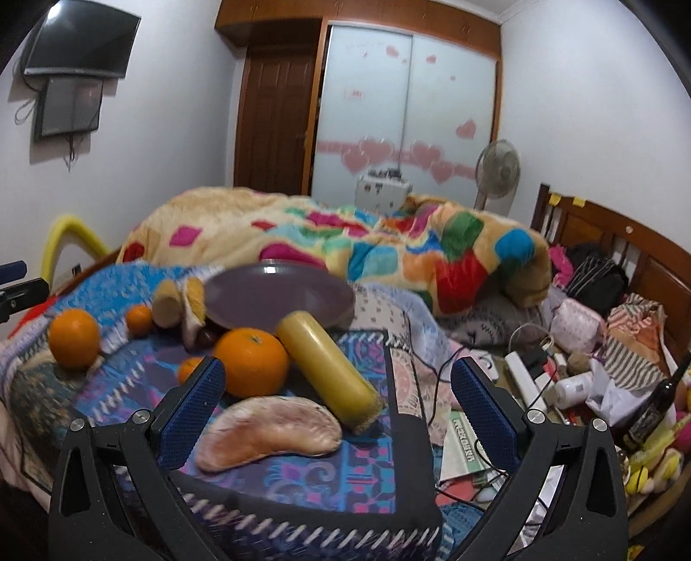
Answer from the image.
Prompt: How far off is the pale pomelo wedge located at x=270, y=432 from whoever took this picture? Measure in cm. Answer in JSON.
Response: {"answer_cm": 15.5}

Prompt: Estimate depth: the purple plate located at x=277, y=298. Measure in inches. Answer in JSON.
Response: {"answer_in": 13.4}

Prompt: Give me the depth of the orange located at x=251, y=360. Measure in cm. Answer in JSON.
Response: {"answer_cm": 18.1}

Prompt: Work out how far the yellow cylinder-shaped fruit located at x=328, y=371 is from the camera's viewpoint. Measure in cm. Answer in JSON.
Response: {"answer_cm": 18.9}

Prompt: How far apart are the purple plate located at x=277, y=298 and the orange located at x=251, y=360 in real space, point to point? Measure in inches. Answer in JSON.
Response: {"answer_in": 6.5}

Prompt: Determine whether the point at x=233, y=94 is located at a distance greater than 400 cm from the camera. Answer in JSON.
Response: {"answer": false}

